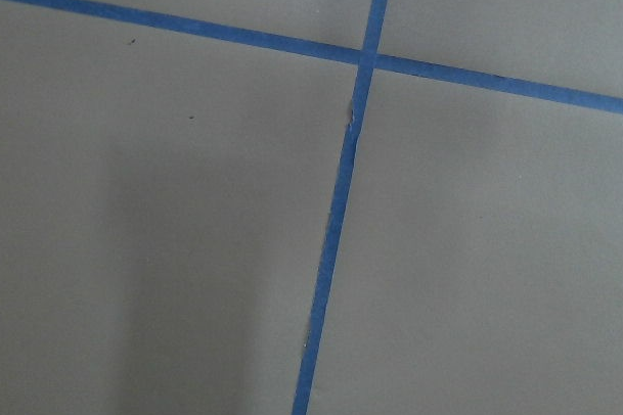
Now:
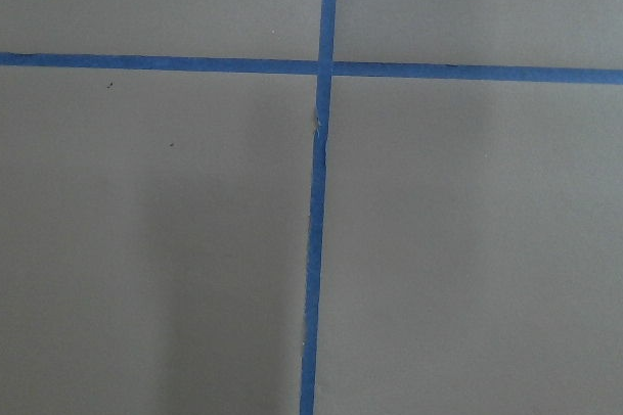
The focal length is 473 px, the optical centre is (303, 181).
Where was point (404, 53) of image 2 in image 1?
[453, 56]
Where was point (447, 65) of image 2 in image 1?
[495, 76]
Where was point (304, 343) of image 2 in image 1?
[305, 344]
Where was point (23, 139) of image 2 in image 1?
[26, 87]
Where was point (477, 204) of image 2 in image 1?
[503, 225]
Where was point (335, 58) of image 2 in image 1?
[379, 51]
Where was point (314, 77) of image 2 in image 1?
[355, 67]
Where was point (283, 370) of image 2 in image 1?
[280, 369]
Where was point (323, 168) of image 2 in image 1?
[351, 165]
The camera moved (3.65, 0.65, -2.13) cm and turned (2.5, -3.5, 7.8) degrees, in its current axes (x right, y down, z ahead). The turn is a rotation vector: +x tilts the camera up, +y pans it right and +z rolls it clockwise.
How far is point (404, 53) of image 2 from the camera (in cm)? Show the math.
Match in image 1: (453, 56)
Lens distortion: small
Corrected for the turn = (453, 56) rotated by (-2.5, 3.5, -7.8) degrees = (466, 54)
Shift in x = 466 − 404 = 62 px
Pixels from centre = 466 − 303 = 163 px
Depth = (focal length × move right − pixels from centre × move ahead) ÷ shift = (473 × 3.65 − 163 × (-2.13)) ÷ 62 = (1726.45 − (-347.19)) ÷ 62 = 2073.64 ÷ 62 = 33.4 cm
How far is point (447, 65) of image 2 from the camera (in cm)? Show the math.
Match in image 1: (495, 76)
Lens distortion: small
Corrected for the turn = (495, 76) rotated by (-2.5, 3.5, -7.8) degrees = (512, 68)
Shift in x = 512 − 447 = 65 px
Pixels from centre = 512 − 303 = 209 px
Depth = (focal length × move right − pixels from centre × move ahead) ÷ shift = (473 × 3.65 − 209 × (-2.13)) ÷ 65 = (1726.45 − (-445.17)) ÷ 65 = 2171.62 ÷ 65 = 33.4 cm
